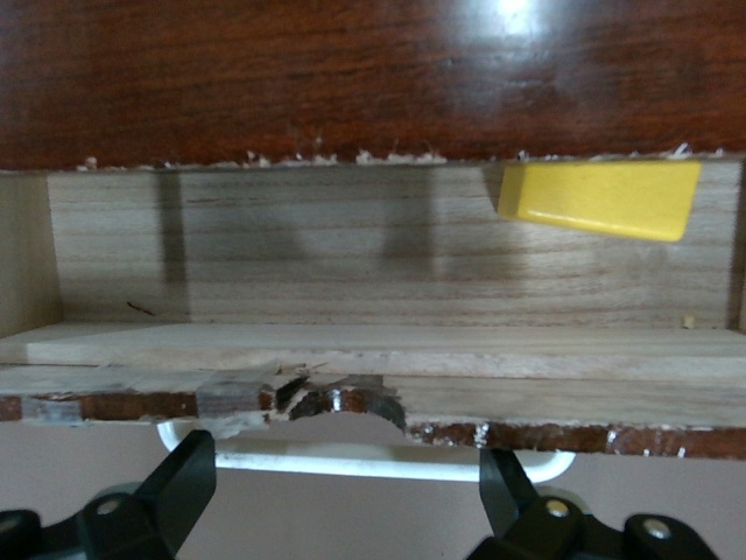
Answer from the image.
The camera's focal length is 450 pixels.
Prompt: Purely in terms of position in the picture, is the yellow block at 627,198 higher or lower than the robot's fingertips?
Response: higher

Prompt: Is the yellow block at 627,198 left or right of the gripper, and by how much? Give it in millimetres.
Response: 97 to the right

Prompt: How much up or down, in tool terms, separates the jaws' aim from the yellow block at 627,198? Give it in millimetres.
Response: 92 up

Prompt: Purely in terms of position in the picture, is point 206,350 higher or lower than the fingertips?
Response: higher

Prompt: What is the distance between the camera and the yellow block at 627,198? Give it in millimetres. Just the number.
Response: 155

